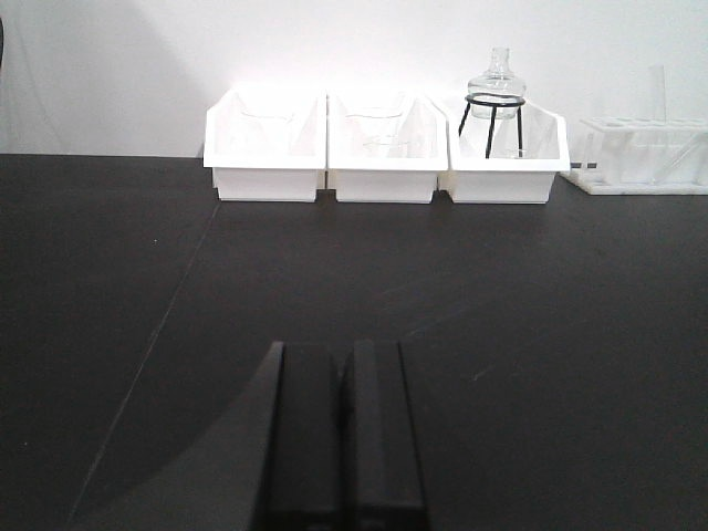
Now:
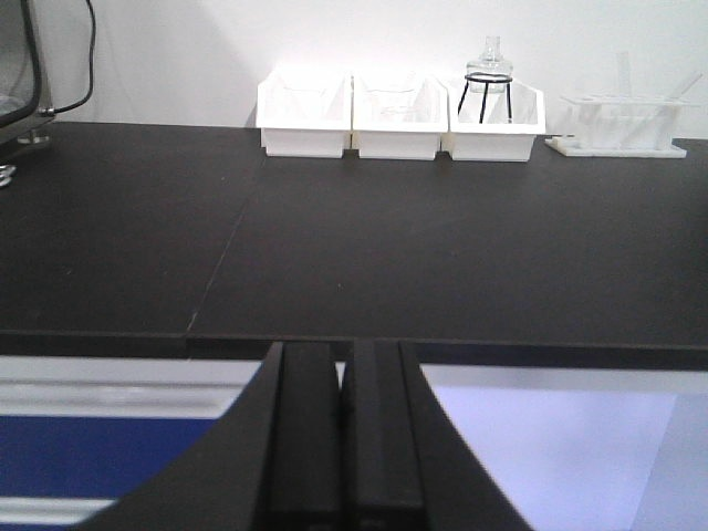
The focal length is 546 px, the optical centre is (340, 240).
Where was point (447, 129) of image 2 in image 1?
[447, 167]
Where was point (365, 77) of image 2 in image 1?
[343, 96]
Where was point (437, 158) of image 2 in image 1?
[434, 201]
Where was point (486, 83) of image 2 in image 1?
[492, 107]
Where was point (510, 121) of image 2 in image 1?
[522, 153]
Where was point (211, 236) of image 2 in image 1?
[120, 352]
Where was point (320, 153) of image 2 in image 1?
[287, 196]
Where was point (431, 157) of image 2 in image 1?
[427, 200]
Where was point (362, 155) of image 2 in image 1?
[340, 198]
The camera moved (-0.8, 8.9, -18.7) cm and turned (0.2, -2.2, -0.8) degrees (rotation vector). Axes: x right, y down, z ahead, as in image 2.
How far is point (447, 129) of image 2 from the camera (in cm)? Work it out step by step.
In image 1: (447, 167)
Lens distortion: small
Corrected for the turn = (447, 167) rotated by (-0.2, 2.2, 0.8) degrees = (470, 170)
Parallax in y = 170 - 129 = 41 px
Pixels from centre = 170 - 240 = -70 px
Depth = (focal length × move down - pixels from centre × move ahead) / parallax = (546 × 8.9 - (-70) × (-18.7)) / 41 = (4859.4 - 1309) / 41 = 3550.4 / 41 = 86.6 cm
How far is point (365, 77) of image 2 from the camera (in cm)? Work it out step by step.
In image 1: (343, 96)
Lens distortion: small
Corrected for the turn = (343, 96) rotated by (-0.2, 2.2, 0.8) degrees = (366, 98)
Parallax in y = 98 - 77 = 21 px
Pixels from centre = 98 - 240 = -142 px
Depth = (focal length × move down - pixels from centre × move ahead) / parallax = (546 × 8.9 - (-142) × (-18.7)) / 21 = (4859.4 - 2655.4) / 21 = 2204 / 21 = 105.0 cm
